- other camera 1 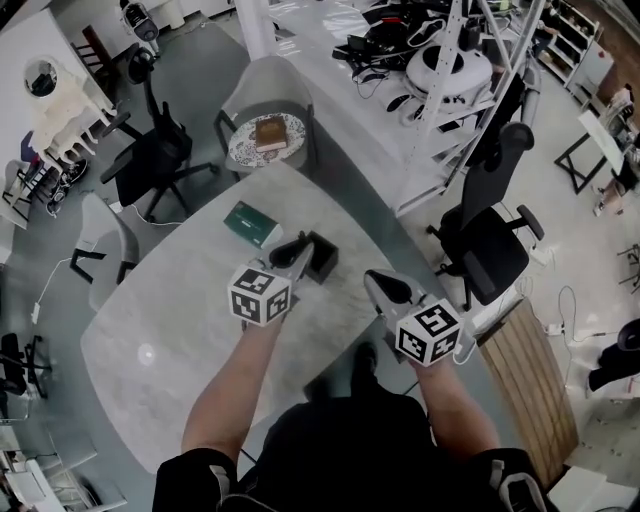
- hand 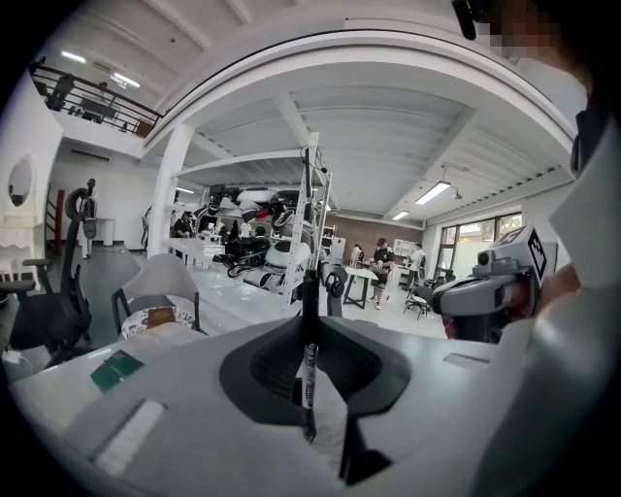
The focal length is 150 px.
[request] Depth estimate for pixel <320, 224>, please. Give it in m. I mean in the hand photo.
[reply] The photo places pixel <320, 224> at a depth of 1.41 m.
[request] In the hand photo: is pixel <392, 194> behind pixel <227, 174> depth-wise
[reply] yes
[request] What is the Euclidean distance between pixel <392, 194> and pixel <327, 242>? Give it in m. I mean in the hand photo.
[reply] The 3D distance between pixel <392, 194> and pixel <327, 242> comes to 2.55 m.
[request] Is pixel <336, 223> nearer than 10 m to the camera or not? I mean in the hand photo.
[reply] yes
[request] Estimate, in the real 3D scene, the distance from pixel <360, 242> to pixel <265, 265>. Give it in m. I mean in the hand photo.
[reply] distance from pixel <360, 242> to pixel <265, 265> is roughly 4.51 m
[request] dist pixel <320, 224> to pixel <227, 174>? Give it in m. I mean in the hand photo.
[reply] A straight line from pixel <320, 224> to pixel <227, 174> would be 1.14 m long.
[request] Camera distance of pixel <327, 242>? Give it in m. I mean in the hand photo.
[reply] Pixel <327, 242> lies at roughly 5.02 m from the camera.
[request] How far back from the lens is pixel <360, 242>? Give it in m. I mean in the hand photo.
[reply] Pixel <360, 242> sits 5.05 m from the camera.
